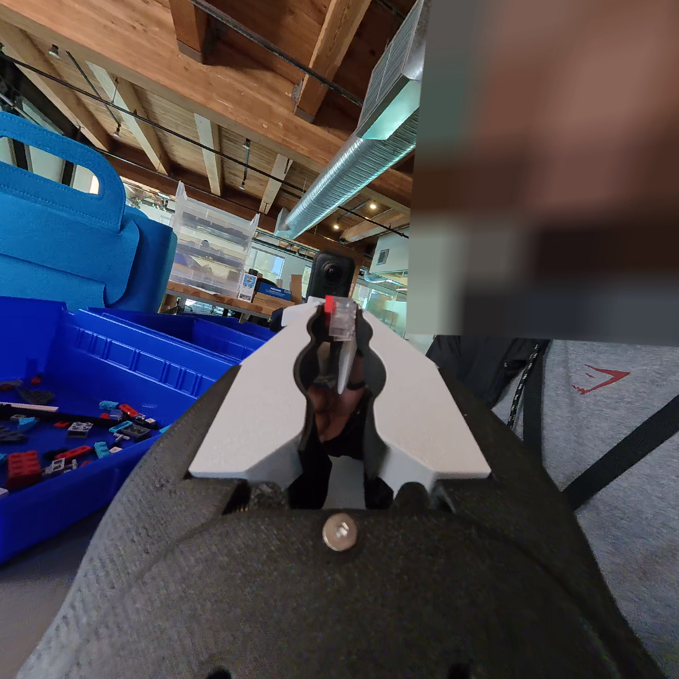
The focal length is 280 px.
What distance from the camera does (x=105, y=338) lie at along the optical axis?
1.204ft

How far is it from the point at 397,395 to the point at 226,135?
605.0 cm

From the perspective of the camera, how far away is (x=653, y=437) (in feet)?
0.698

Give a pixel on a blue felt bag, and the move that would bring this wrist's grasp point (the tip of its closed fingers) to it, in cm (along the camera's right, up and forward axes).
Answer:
[73, 238], offset (-40.1, 13.6, 27.8)

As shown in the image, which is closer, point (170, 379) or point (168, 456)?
point (168, 456)

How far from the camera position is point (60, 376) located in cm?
37.7

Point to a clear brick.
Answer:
(342, 319)

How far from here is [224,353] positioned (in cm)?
58.3

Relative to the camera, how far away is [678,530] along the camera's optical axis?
0.631 ft

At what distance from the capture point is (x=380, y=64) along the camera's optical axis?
2006 mm

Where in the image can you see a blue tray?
(110, 496)

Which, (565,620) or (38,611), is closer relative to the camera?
(565,620)

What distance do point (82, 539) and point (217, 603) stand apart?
23.4 cm

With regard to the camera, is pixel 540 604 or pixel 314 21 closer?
pixel 540 604

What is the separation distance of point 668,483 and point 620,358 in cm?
9.8

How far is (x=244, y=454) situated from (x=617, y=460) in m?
0.298

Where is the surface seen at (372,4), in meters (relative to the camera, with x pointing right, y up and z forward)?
(0.266, 2.660, 2.264)

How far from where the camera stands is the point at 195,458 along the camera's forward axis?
0.067 metres

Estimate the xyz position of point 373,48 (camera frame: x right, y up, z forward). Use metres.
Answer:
(0.314, 2.671, 2.619)

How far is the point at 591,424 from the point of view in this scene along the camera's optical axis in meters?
0.248
